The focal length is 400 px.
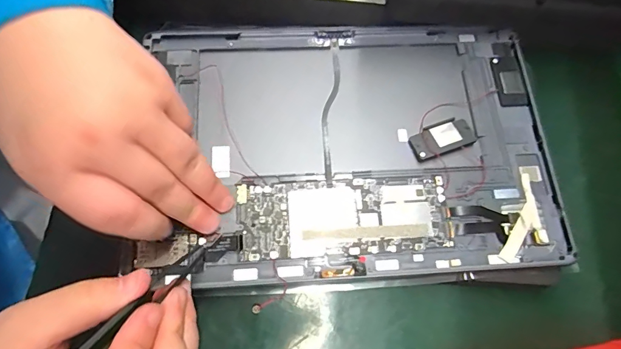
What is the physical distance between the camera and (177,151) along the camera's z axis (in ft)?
0.627

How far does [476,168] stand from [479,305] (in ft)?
0.277

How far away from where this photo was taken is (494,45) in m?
0.280

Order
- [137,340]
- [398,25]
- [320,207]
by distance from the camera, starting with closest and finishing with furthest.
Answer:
1. [137,340]
2. [320,207]
3. [398,25]

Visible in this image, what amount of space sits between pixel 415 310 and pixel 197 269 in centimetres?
13.1

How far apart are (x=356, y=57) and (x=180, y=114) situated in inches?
5.42

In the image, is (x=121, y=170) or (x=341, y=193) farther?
(x=341, y=193)

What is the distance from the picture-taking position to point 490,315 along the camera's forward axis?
0.246m

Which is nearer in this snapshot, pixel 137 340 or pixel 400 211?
pixel 137 340

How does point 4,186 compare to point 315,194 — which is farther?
point 4,186

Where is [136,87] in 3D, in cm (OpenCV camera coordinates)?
(-7.6, -3.8, 17.4)

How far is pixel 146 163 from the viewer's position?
0.182 meters

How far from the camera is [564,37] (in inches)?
11.17

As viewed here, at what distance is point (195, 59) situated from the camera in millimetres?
271

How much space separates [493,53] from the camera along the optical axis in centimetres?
27.7

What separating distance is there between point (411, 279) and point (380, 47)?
0.512 ft

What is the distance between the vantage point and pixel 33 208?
31.4 centimetres

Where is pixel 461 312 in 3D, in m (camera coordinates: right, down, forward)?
(0.092, 0.084, 0.244)

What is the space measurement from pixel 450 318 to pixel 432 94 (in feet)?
0.471

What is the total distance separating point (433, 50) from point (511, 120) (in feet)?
0.233

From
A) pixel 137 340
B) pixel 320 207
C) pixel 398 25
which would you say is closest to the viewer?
pixel 137 340

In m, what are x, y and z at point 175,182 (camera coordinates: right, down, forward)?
(-0.066, 0.004, 0.196)

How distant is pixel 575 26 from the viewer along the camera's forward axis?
0.891 ft
